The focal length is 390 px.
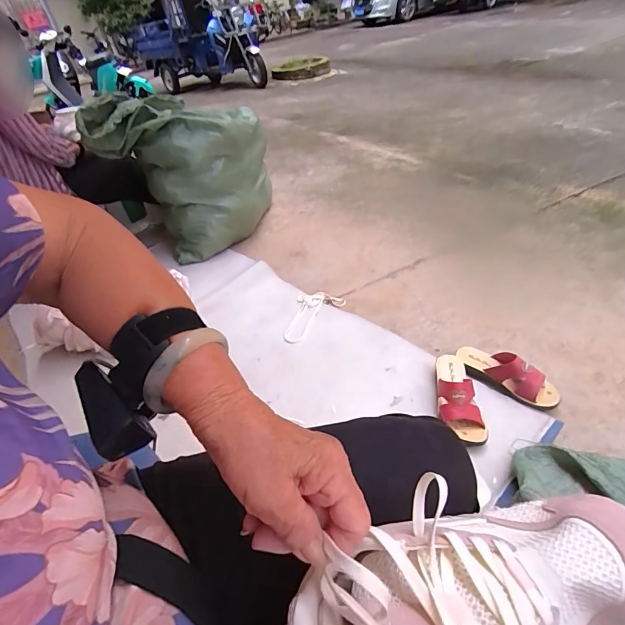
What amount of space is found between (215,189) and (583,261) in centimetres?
125.2

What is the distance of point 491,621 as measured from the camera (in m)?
0.208

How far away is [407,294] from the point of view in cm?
116.8

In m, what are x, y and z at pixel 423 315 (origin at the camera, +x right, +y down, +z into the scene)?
(0.317, 0.008, 1.108)

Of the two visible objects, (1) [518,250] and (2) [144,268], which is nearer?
(2) [144,268]

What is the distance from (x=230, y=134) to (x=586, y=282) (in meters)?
1.217

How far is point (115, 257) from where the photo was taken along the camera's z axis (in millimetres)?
277

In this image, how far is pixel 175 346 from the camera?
24.8cm

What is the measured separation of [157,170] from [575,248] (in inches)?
57.25

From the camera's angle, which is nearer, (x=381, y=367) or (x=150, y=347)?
(x=150, y=347)

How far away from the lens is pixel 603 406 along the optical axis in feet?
2.710

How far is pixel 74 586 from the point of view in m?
0.174

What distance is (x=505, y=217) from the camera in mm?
1553

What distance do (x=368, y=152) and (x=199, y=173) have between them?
1.372 m

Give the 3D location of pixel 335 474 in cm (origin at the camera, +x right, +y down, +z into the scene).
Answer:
(1.3, 9.2, 22.0)

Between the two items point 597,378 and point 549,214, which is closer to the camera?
point 597,378

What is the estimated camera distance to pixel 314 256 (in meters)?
1.453

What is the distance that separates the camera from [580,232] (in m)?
1.403

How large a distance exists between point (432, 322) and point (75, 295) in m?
0.948

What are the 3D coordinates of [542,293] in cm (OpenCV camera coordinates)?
(65.7, -5.5, 110.5)

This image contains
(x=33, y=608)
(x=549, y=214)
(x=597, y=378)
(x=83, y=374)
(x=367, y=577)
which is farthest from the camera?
(x=549, y=214)

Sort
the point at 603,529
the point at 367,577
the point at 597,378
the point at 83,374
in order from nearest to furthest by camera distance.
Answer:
the point at 367,577 → the point at 603,529 → the point at 83,374 → the point at 597,378
